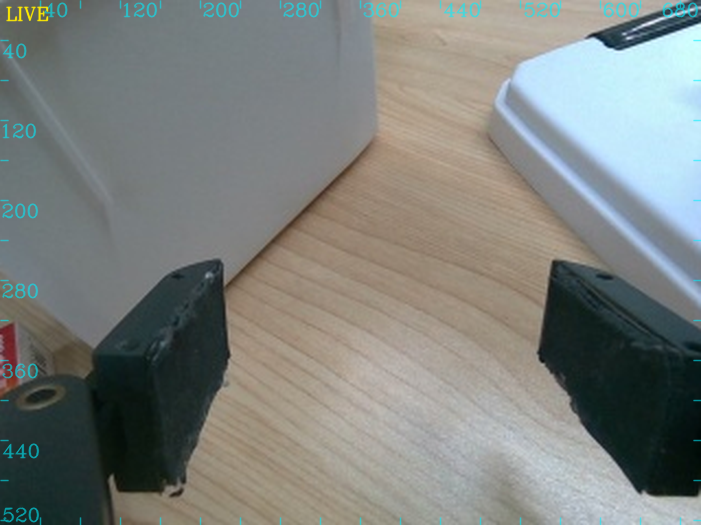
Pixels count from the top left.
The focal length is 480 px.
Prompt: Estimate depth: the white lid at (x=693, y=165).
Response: Approximately 0.159 m

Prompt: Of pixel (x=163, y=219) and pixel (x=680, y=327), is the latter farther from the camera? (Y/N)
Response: N

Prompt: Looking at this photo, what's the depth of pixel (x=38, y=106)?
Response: Approximately 0.100 m

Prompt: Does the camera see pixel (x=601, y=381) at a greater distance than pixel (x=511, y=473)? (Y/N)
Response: N

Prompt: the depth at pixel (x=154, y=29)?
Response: Approximately 0.115 m

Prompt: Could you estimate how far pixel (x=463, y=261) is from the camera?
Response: Approximately 0.181 m

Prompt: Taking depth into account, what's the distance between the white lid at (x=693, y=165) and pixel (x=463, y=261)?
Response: Approximately 0.082 m

